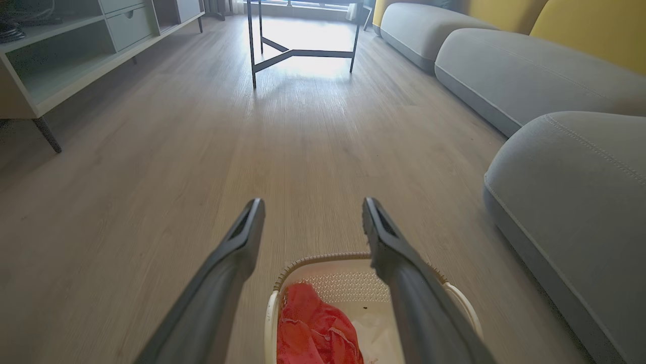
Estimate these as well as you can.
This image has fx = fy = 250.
> Camera distance of the floor at column 303, row 65?
1681 mm
> Camera distance of the spot at column 271, row 276?
556 mm
> Camera distance of the spot at column 549, row 274?
507 mm
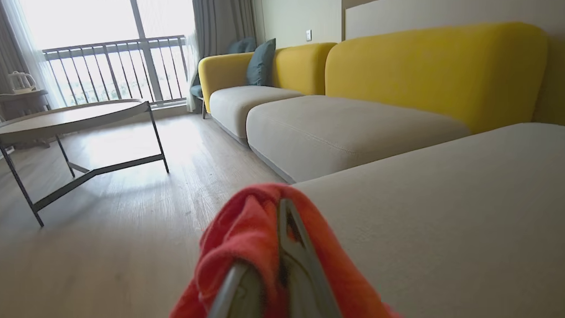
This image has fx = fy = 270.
> Camera distance of the round coffee table at column 63, row 119?
1216 mm
> Camera distance of the seat at column 474, row 215?
425 mm
> Camera distance of the yellow-backed sofa at column 436, row 64?
1059 mm
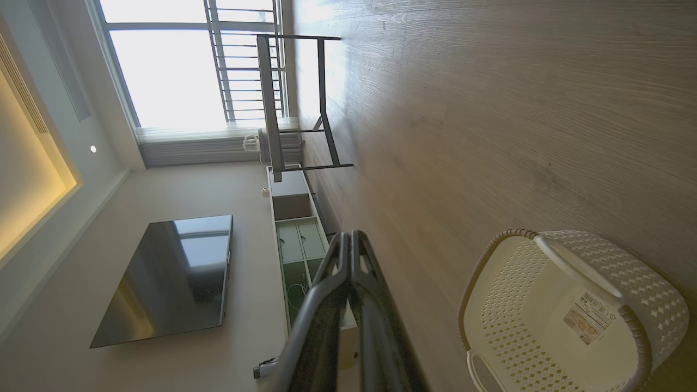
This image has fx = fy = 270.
> Camera distance of the TV at column 168, row 277?
1854 mm
> Camera distance of the low cabinet at column 296, row 244?
1880 mm
> Camera distance of the spot at column 145, row 99?
3196 mm
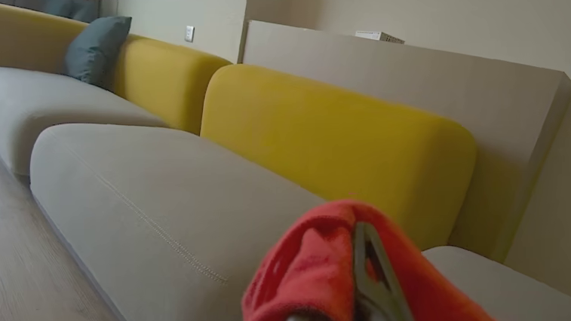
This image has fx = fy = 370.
> Camera distance of the grey seat at column 167, row 222?
744 mm
> Camera distance of the spot at column 468, row 16?
1347 mm
> Camera distance of the spot at column 454, row 99?
1086 mm
